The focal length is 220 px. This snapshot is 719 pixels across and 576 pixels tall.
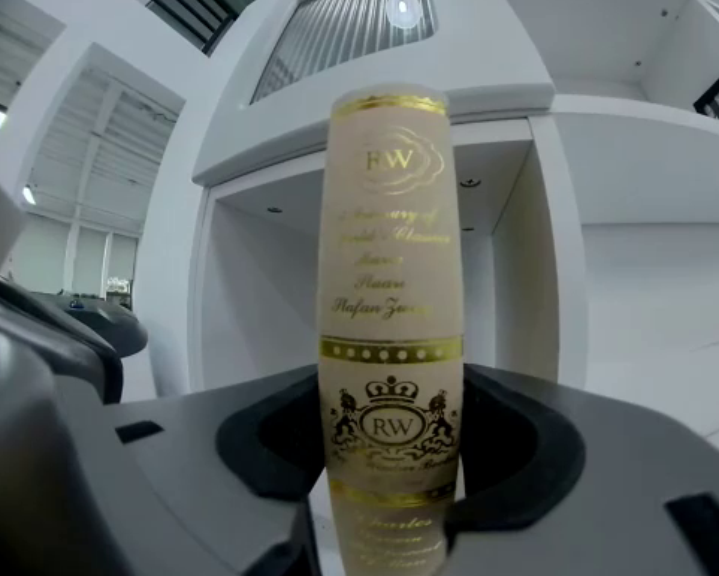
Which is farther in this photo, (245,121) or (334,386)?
(245,121)

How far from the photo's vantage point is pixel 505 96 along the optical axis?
0.074 meters

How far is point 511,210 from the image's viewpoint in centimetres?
15.0

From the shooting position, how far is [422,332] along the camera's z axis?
6.3 centimetres

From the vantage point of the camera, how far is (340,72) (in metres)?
0.115

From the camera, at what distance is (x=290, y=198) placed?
190mm

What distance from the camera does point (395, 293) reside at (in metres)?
0.063

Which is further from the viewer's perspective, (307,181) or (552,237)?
(307,181)

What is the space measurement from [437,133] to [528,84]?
7.3 cm

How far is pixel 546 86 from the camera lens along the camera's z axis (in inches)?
2.39

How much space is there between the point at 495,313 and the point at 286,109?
1.074 feet

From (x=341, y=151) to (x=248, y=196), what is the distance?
155 millimetres

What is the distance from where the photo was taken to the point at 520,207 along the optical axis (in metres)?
0.123

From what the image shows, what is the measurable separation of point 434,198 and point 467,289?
26.8 centimetres

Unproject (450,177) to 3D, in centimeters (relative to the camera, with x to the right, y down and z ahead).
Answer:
(3.0, -3.8, 6.7)

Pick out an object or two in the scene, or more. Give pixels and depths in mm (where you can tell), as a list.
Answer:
- upright book (390, 265): 63 mm
- shelf (655, 322)

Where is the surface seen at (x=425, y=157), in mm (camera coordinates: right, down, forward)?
(20, -41, 62)

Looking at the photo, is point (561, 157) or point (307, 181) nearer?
point (561, 157)
